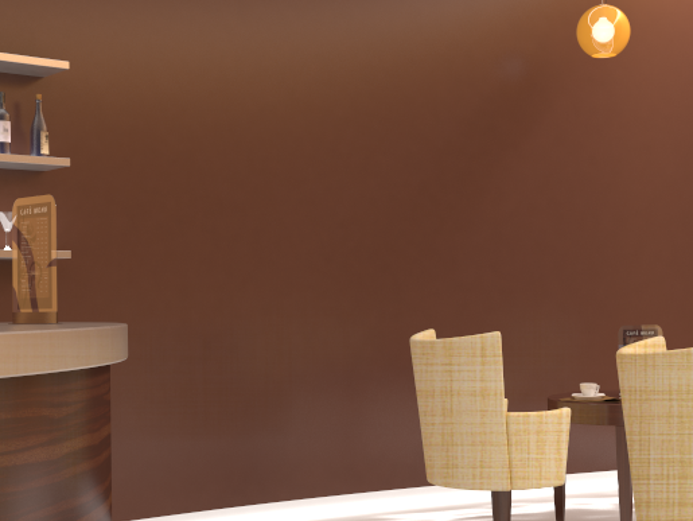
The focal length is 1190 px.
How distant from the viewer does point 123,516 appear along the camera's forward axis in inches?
232

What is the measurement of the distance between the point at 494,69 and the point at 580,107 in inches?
23.9

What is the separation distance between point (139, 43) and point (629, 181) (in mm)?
3075

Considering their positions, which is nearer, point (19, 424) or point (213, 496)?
point (19, 424)

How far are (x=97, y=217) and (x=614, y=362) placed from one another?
3.22m

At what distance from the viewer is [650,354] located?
3.40 metres

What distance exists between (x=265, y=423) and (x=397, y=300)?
1.02 m

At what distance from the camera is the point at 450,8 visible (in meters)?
6.90

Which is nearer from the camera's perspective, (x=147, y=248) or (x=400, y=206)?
(x=147, y=248)

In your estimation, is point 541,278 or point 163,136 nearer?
point 163,136

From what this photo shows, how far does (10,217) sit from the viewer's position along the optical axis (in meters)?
5.43

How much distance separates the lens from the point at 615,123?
285 inches

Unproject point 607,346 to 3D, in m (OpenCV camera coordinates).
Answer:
(1.58, 0.52, 7.16)

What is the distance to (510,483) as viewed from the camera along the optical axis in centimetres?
498

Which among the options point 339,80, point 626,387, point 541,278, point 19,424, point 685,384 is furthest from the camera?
point 541,278

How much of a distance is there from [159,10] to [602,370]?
3316 mm

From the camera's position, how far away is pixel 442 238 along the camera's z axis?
22.4 ft

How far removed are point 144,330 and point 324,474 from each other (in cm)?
129

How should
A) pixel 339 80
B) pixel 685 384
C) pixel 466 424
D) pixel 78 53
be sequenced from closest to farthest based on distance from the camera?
pixel 685 384, pixel 466 424, pixel 78 53, pixel 339 80

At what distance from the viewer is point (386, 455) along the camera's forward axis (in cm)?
664

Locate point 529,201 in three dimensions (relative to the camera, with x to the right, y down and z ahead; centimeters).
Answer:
(109, -35, 703)

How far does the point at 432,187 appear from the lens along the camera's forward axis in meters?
6.82

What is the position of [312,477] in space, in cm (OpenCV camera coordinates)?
(-18, 117, 644)
